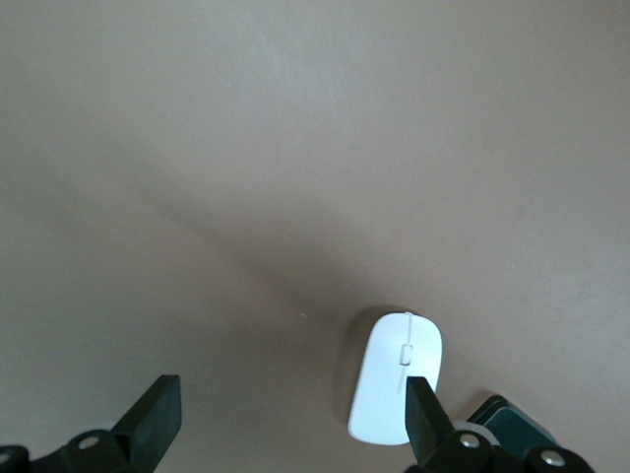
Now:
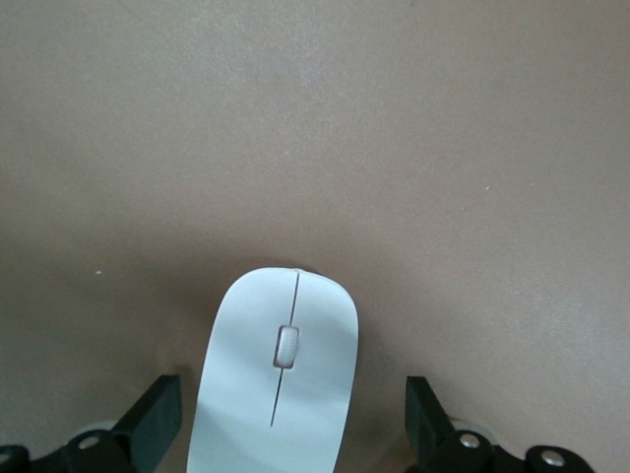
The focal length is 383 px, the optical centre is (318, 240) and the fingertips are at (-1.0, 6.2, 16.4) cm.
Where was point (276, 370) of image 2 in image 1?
[400, 366]
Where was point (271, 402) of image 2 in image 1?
[397, 382]
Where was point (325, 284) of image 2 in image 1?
[424, 322]
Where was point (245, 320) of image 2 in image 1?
[383, 341]
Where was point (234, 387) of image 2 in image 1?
[378, 375]
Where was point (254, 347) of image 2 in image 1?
[388, 355]
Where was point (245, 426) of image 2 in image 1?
[383, 394]
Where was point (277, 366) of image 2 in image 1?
[401, 364]
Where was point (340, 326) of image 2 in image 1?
[433, 345]
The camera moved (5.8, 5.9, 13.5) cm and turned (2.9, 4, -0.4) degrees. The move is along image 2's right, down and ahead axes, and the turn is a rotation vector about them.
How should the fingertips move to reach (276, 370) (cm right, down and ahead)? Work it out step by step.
Match in image 1: (400, 366)
Lens distortion: small
Corrected for the turn = (400, 366) rotated by (-2.9, -4, 0.4) degrees = (373, 387)
Parallax in x = 373 - 276 = 97 px
Pixels from centre = 373 - 318 = 55 px
Depth = (focal length × move right - pixels from centre × move ahead) / parallax = (383 × 5.8 - 55 × 13.5) / 97 = (2221.4 - 742.5) / 97 = 1478.9 / 97 = 15.2 cm
Right of the camera = (x - centre x) × depth / focal length = (276 - 318) × 15.2 / 383 = -1.7 cm
Down from the camera = (y - centre y) × depth / focal length = (370 - 240) × 15.2 / 383 = 5.2 cm
From the fingertips = (right, down, depth) - fingertips = (-1.7, 5.2, 15.2) - (-1.0, 6.2, 16.4) = (-0.7, -1.0, -1.2) cm
Is that point where the fingertips would close? maybe
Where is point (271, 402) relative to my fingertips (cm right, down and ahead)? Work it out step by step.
Match in image 1: (397, 382)
Lens distortion: small
Corrected for the turn = (397, 382) rotated by (-2.9, -4, 0.4) degrees = (370, 403)
Parallax in x = 370 - 271 = 99 px
Pixels from centre = 370 - 318 = 52 px
Depth = (focal length × move right - pixels from centre × move ahead) / parallax = (383 × 5.8 - 52 × 13.5) / 99 = (2221.4 - 702) / 99 = 1519.4 / 99 = 15.3 cm
Right of the camera = (x - centre x) × depth / focal length = (271 - 318) × 15.3 / 383 = -1.9 cm
Down from the camera = (y - centre y) × depth / focal length = (402 - 240) × 15.3 / 383 = 6.5 cm
From the fingertips = (right, down, depth) - fingertips = (-1.9, 6.5, 15.3) - (-1.0, 6.2, 16.4) = (-0.9, 0.3, -1.1) cm
Is that point where the fingertips would close? yes
